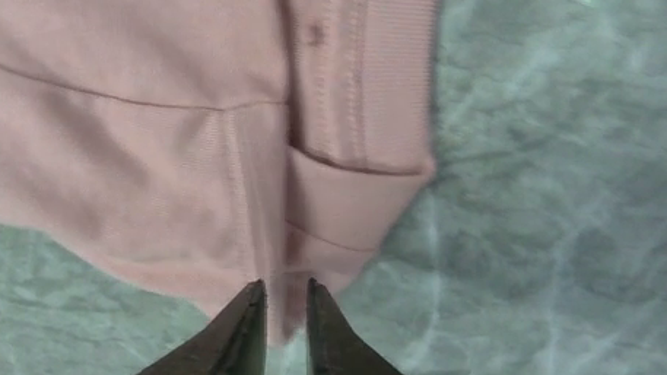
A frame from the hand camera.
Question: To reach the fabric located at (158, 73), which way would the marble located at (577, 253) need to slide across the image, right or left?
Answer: left

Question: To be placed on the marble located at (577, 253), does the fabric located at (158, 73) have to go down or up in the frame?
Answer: down

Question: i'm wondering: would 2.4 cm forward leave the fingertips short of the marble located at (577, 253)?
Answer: no

